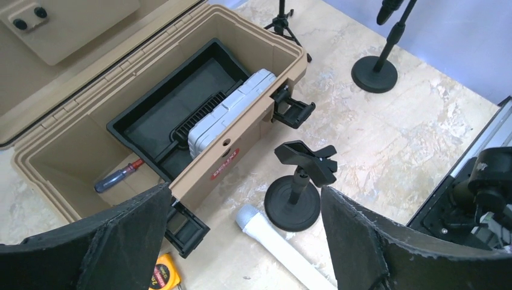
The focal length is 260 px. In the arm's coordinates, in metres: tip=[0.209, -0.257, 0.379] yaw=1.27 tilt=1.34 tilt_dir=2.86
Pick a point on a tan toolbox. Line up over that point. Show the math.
Tan toolbox: pixel (64, 98)
Spot straight below the gripper: (265, 256)
Error right in the picture ≈ -0.310 m
Error up in the picture ≈ 0.213 m
Picture right, in the arm's axes = (cos(yaw), sin(yaw)) = (cos(1.27), sin(1.27)) = (0.296, 0.955)
Picture up, in the arm's axes = (-sin(yaw), cos(yaw)) = (-0.955, 0.296)
Move = error right × picture right + error up × picture up = -0.310 × (0.296, 0.955) + 0.213 × (-0.955, 0.296) = (-0.295, -0.233) m
Target = tip + move = (0.209, -0.257) + (-0.295, -0.233) = (-0.086, -0.490) m
Distance to move = √((-0.295)² + (-0.233)²) = 0.376 m
Lined up to begin with (within 0.02 m)? 0.376 ≥ 0.02, so no
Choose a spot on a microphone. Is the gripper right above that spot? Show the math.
Microphone: pixel (253, 223)
Spot straight below the gripper: (265, 256)
Error right in the picture ≈ -0.020 m
Error up in the picture ≈ 0.049 m
Picture right, in the arm's axes = (cos(yaw), sin(yaw)) = (cos(1.27), sin(1.27)) = (0.296, 0.955)
Picture up, in the arm's axes = (-sin(yaw), cos(yaw)) = (-0.955, 0.296)
Move = error right × picture right + error up × picture up = -0.020 × (0.296, 0.955) + 0.049 × (-0.955, 0.296) = (-0.053, -0.005) m
Target = tip + move = (0.209, -0.257) + (-0.053, -0.005) = (0.156, -0.262) m
Distance to move = √((-0.053)² + (-0.005)²) = 0.053 m
Lined up (within 0.02 m)? 0.053 ≥ 0.02, so no
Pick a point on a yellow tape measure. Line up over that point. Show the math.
Yellow tape measure: pixel (166, 275)
Spot straight below the gripper: (265, 256)
Error right in the picture ≈ -0.169 m
Error up in the picture ≈ -0.033 m
Picture right, in the arm's axes = (cos(yaw), sin(yaw)) = (cos(1.27), sin(1.27)) = (0.296, 0.955)
Picture up, in the arm's axes = (-sin(yaw), cos(yaw)) = (-0.955, 0.296)
Move = error right × picture right + error up × picture up = -0.169 × (0.296, 0.955) + (-0.033) × (-0.955, 0.296) = (-0.019, -0.171) m
Target = tip + move = (0.209, -0.257) + (-0.019, -0.171) = (0.190, -0.428) m
Distance to move = √((-0.019)² + (-0.171)²) = 0.172 m
Lined up to begin with (within 0.02 m)? 0.172 ≥ 0.02, so no
